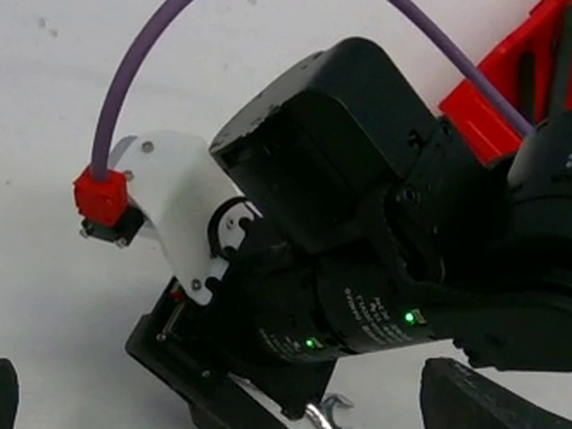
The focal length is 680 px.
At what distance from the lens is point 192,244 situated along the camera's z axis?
0.294 m

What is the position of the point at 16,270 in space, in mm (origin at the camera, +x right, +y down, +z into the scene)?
(-161, 33, 393)

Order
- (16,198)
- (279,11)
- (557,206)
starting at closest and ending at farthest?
1. (557,206)
2. (16,198)
3. (279,11)

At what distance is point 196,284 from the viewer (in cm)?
29.7

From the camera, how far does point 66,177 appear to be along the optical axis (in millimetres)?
437

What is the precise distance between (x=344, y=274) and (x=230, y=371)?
0.094 meters

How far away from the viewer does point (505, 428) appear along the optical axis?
101 millimetres

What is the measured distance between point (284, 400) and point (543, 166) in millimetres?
169

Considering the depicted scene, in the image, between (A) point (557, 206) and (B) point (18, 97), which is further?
(B) point (18, 97)

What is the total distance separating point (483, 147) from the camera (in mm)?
590

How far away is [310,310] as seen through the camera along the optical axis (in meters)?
0.274

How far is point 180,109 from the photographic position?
0.502 m

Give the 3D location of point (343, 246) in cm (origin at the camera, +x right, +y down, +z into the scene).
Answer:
(2.1, 1.2, 24.9)

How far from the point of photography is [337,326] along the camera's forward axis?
0.870ft

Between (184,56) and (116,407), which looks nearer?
(116,407)

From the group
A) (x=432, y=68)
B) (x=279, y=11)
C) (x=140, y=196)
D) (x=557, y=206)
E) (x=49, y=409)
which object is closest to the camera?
(x=557, y=206)

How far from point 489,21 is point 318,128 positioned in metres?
0.557

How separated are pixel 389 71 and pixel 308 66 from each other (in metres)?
0.027

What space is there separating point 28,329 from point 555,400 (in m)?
0.390

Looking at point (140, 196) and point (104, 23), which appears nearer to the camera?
point (140, 196)

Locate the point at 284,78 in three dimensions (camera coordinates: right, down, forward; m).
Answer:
(-0.001, -0.046, 0.242)

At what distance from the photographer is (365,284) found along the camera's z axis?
24.9 cm

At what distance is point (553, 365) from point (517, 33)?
0.448 meters
